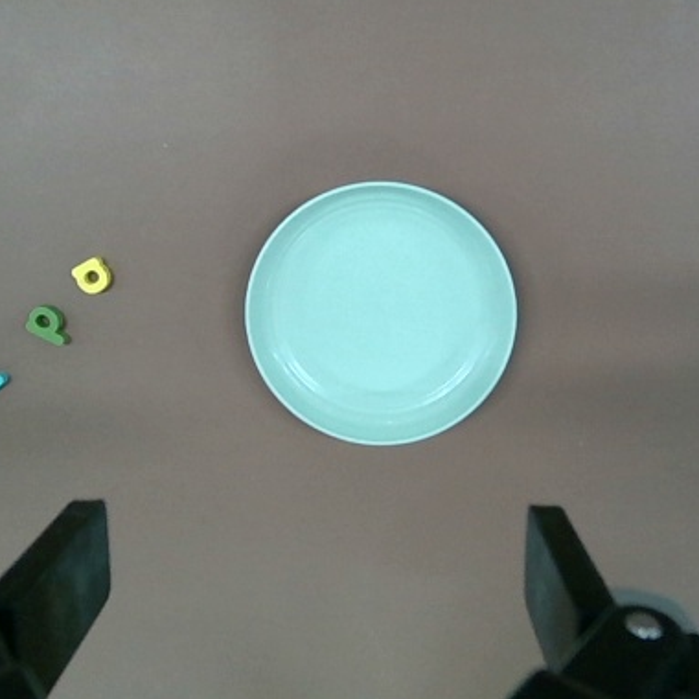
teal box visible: false
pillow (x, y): not in the image
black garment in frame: false
